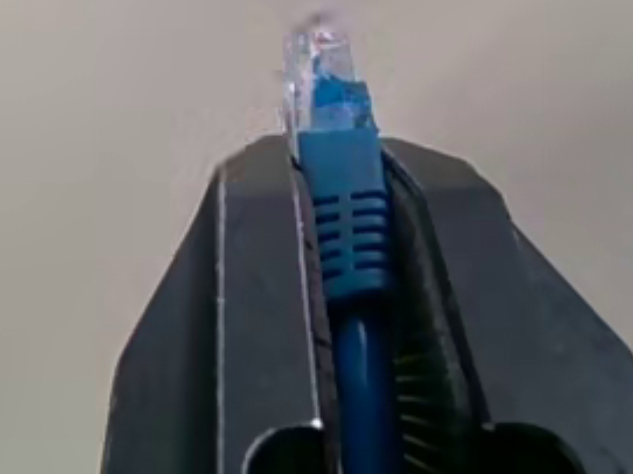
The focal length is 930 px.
[request] What's the depth to point (349, 183)? Report lengths in centimeters.
[reply] 8.3
[request] How far is point (216, 222) from point (349, 183)? Report lengths in centimeters.
[reply] 1.4
[request] Straight-line distance, point (564, 288) to point (122, 423)? Report lengths in centimeters.
[reply] 3.4
